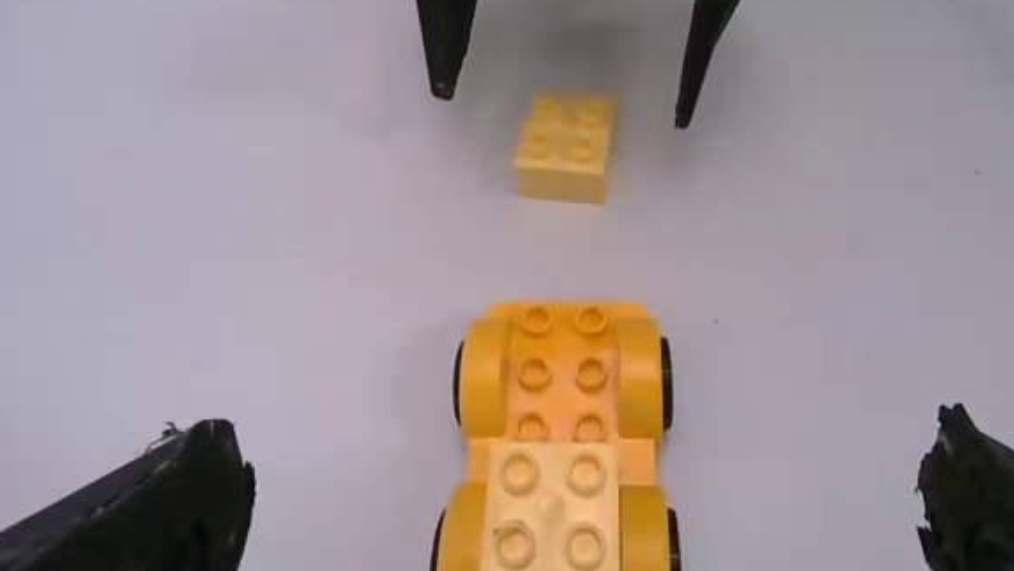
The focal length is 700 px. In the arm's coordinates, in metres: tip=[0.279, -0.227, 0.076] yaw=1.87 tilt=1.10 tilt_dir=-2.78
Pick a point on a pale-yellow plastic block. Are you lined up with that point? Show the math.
Pale-yellow plastic block: pixel (551, 534)
Spot straight below the gripper: (620, 567)
Gap right in the picture ≈ -0.016 m
Gap up in the picture ≈ 0.007 m
Picture right, in the arm's axes = (cos(yaw), sin(yaw)) = (cos(1.87), sin(1.87)) = (-0.295, 0.956)
Picture up, in the arm's axes = (-sin(yaw), cos(yaw)) = (-0.956, -0.295)
Move = gap right × picture right + gap up × picture up = -0.016 × (-0.295, 0.956) + 0.007 × (-0.956, -0.295) = (-0.002, -0.017) m
Target = tip + move = (0.279, -0.227) + (-0.002, -0.017) = (0.277, -0.244) m
Distance to move = √((-0.002)² + (-0.017)²) = 0.017 m
Lined up (within 0.02 m)? 0.017 < 0.02, so yes
